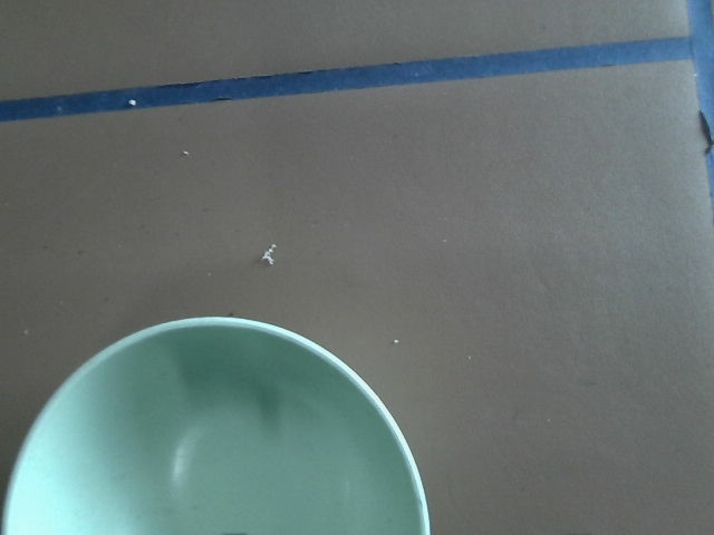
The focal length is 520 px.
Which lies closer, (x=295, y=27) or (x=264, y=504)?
(x=264, y=504)

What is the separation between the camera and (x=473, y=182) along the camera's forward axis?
0.22m

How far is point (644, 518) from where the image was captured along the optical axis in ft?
0.67

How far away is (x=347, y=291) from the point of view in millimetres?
219

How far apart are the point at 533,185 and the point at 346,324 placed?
9.8 centimetres

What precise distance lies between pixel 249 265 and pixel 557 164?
137mm

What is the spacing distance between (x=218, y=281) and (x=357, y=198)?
7.0cm

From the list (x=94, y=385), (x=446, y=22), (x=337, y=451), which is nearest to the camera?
(x=94, y=385)

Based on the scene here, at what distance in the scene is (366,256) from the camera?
0.22 meters

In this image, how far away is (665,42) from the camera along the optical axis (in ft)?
0.71

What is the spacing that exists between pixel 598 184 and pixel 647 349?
0.07 meters

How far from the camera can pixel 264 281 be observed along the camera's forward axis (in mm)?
222

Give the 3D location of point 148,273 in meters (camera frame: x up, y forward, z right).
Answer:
(-0.003, 0.226, -0.092)

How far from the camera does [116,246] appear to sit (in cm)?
22.8

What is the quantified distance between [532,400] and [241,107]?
0.18 m

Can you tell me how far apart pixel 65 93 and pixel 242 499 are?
19.6cm

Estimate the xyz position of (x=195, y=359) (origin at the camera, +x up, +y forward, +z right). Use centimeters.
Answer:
(-3.4, 18.5, -5.8)

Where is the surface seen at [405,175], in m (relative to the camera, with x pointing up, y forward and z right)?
(0.039, 0.221, 0.020)

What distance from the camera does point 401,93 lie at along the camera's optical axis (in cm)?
22.4

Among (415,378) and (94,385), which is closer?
(94,385)

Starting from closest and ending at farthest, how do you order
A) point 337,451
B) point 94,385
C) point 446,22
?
point 94,385, point 337,451, point 446,22

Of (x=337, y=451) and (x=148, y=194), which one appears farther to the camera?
(x=148, y=194)

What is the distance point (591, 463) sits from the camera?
0.21 m
